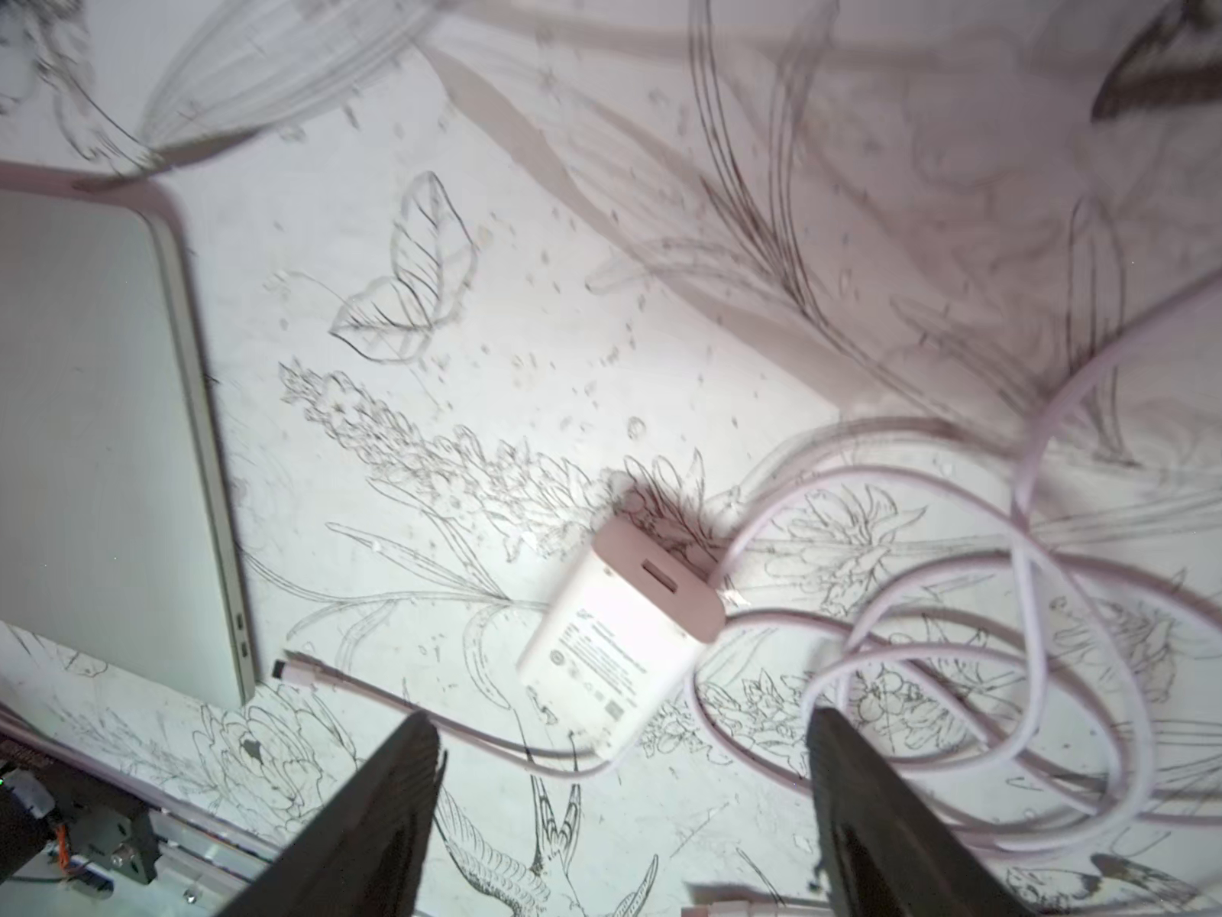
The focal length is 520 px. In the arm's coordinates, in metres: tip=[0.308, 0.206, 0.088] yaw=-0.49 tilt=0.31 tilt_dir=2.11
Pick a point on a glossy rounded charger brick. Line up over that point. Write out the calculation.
Glossy rounded charger brick: at (613, 634)
Where the gripper would land: (689, 539)
Error right in the image ≈ -0.017 m
Error up in the image ≈ -0.018 m
Image right, in the arm's axes = (cos(yaw), sin(yaw)) = (cos(-0.49), sin(-0.49)) = (0.882, -0.471)
Image up, in the arm's axes = (-sin(yaw), cos(yaw)) = (0.471, 0.882)
Move = error right × image right + error up × image up = -0.017 × (0.882, -0.471) + (-0.018) × (0.471, 0.882) = (-0.023, -0.008) m
Target = tip + move = (0.308, 0.206) + (-0.023, -0.008) = (0.285, 0.198) m
Distance to move = √((-0.023)² + (-0.008)²) = 0.024 m
Lined up to begin with (within 0.02 m)? 0.024 ≥ 0.02, so no
